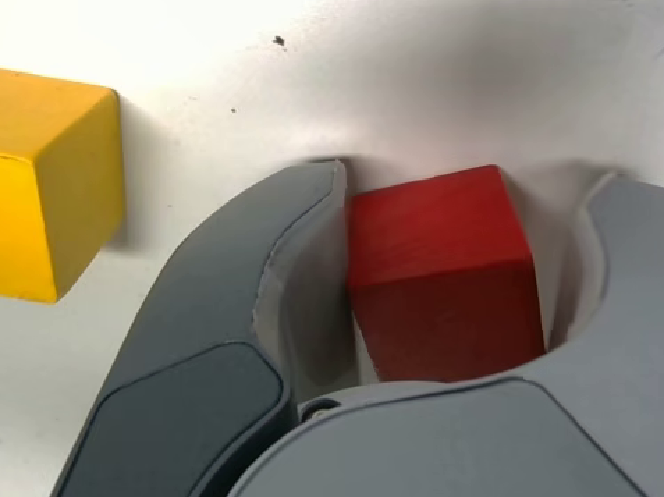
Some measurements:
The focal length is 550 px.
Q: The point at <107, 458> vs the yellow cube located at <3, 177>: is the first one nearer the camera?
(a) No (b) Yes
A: (b) Yes
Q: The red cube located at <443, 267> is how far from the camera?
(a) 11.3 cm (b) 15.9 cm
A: (a) 11.3 cm
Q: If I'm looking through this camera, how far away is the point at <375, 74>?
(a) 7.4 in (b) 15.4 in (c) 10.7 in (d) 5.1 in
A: (d) 5.1 in
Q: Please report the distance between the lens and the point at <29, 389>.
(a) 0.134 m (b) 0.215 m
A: (b) 0.215 m
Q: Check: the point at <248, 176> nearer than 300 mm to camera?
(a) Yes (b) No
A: (a) Yes
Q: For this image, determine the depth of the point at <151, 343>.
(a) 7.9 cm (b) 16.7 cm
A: (a) 7.9 cm
